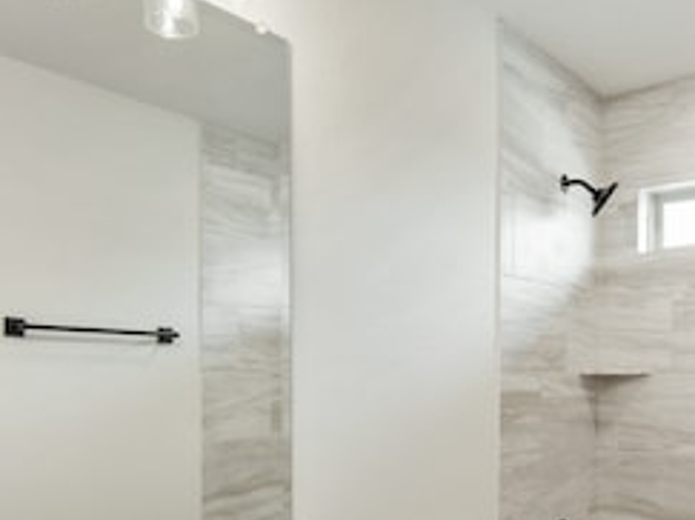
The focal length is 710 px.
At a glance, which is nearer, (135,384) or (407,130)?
(135,384)

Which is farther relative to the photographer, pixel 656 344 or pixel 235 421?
pixel 656 344

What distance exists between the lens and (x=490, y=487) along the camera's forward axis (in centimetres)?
213

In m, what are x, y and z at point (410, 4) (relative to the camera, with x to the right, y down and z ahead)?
(0.19, -0.69, 2.10)

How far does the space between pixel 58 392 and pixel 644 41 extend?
7.24 ft

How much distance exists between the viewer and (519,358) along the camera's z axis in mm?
2335

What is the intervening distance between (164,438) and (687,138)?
2.27m

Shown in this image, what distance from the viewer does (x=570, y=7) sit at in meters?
2.34

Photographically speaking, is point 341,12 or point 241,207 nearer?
point 241,207

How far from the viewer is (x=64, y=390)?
1.25 meters

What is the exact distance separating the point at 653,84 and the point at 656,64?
174 millimetres

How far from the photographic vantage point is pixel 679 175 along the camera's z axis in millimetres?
2696

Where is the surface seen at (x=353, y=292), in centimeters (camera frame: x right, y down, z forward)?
(2, 9, 177)

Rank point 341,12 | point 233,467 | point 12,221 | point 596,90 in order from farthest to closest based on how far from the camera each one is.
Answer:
1. point 596,90
2. point 341,12
3. point 233,467
4. point 12,221

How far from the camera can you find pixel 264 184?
159 cm

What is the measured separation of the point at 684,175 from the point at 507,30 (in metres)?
0.89

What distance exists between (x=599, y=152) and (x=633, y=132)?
0.49 feet

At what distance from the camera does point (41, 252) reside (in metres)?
1.25

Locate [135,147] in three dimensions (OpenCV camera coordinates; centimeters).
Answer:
(-38, -19, 140)

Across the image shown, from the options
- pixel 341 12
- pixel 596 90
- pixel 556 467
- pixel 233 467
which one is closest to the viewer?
pixel 233 467

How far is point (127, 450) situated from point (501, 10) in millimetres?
1813

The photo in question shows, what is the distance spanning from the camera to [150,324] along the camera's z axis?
1383mm

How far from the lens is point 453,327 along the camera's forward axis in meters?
2.07
